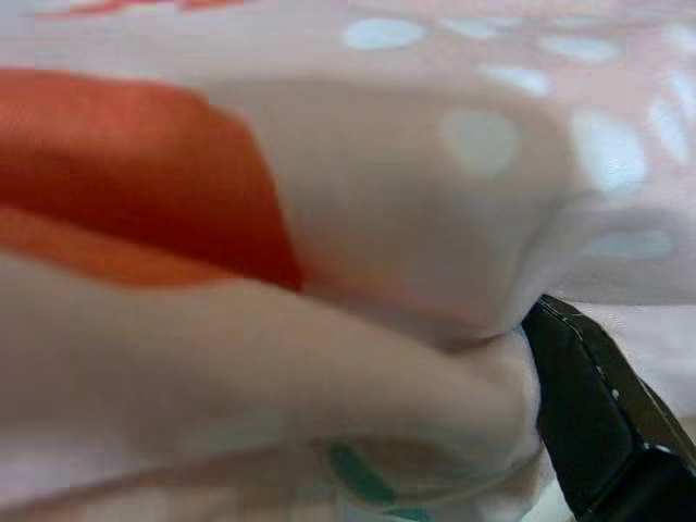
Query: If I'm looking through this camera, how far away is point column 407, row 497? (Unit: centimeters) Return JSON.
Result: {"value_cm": 8.4}
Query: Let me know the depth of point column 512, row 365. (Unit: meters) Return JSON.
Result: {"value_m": 0.081}
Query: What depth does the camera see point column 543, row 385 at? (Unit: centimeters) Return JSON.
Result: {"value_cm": 8.0}
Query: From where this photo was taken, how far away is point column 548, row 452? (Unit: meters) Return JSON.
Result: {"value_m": 0.077}
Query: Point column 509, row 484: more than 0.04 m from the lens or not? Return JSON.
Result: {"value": true}
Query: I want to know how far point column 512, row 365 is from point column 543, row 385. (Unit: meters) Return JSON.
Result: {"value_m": 0.006}
